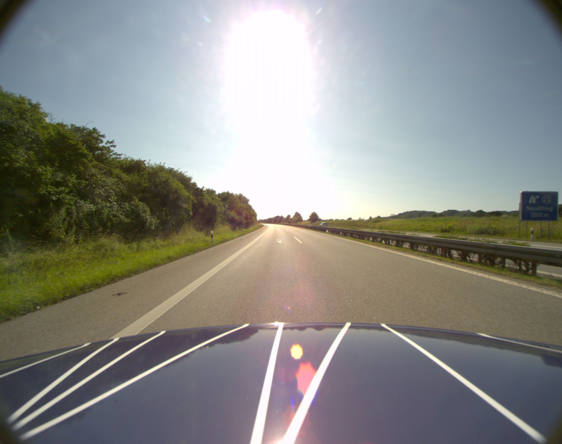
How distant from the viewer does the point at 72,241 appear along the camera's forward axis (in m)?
8.66

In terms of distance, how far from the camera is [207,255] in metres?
10.4

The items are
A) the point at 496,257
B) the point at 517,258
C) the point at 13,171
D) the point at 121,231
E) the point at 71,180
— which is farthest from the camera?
the point at 121,231

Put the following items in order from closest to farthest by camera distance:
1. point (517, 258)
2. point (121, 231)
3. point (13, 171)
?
point (517, 258)
point (13, 171)
point (121, 231)

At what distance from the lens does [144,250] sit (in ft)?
38.9

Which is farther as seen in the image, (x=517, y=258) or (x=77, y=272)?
(x=77, y=272)

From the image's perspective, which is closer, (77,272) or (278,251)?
(77,272)

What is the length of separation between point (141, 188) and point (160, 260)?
9170 millimetres

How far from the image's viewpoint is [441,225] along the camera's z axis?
1074 inches

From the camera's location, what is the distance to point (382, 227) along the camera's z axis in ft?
142

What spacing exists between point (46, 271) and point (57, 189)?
3.54 metres

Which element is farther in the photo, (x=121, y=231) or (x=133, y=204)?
(x=133, y=204)

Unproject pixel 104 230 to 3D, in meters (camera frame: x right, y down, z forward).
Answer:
(-9.49, 0.34, 10.54)

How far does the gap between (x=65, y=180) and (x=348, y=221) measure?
68006 mm

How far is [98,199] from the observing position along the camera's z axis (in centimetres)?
1169

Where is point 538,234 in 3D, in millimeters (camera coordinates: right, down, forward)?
(22413, 915, 17276)

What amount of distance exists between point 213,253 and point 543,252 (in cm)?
1878

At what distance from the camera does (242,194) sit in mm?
71675

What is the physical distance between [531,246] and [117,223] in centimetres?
2639

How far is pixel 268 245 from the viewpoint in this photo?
14470 mm

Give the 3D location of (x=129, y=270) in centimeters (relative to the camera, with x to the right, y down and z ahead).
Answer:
(-510, 153, 658)

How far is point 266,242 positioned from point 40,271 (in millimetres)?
11832

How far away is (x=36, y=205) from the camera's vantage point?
8209 mm
